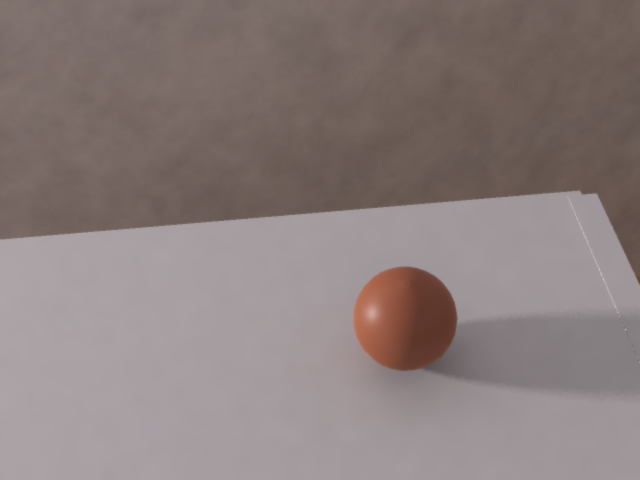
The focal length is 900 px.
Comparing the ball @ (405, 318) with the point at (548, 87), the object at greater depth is the point at (548, 87).
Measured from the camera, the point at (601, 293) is 0.408 metres away.
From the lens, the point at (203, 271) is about 0.421 metres away.
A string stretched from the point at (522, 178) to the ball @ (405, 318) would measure 0.800 metres.
